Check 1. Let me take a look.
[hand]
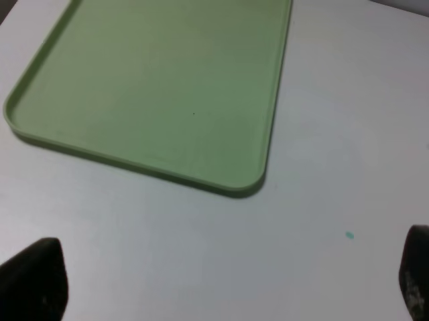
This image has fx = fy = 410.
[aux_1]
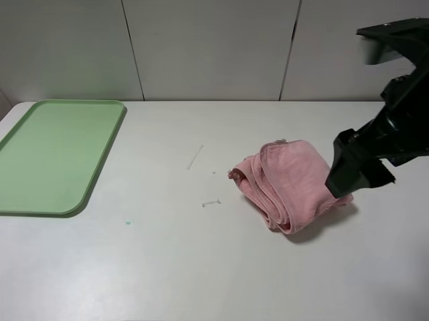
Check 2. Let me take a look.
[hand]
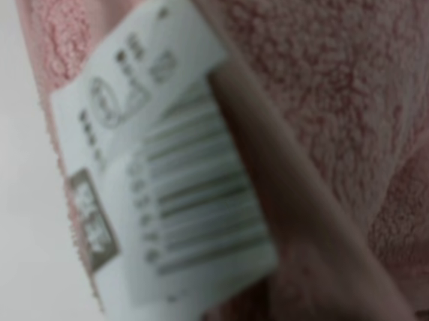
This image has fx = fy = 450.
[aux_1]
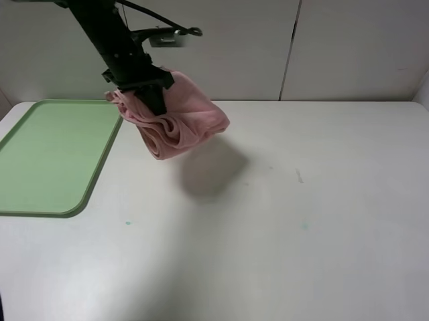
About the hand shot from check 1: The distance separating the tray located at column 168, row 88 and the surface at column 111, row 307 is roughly 23.0 centimetres.
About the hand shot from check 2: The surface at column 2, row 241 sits 23.0 centimetres from the camera.
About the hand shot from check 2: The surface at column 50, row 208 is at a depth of 23.1 centimetres.
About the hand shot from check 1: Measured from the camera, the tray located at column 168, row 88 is 44.0 centimetres away.
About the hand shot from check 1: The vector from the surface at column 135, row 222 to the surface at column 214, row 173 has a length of 8.8 centimetres.
